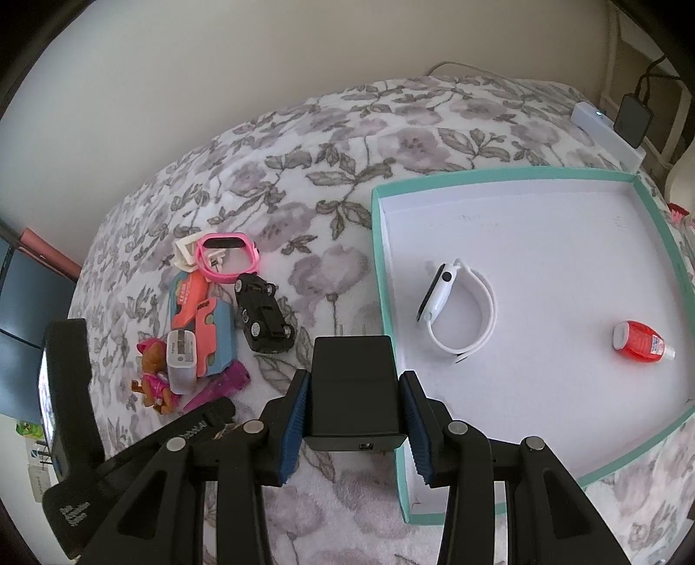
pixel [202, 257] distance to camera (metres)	0.211
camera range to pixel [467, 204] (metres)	0.192
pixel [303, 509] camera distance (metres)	0.150
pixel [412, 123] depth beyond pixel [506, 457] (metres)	0.184
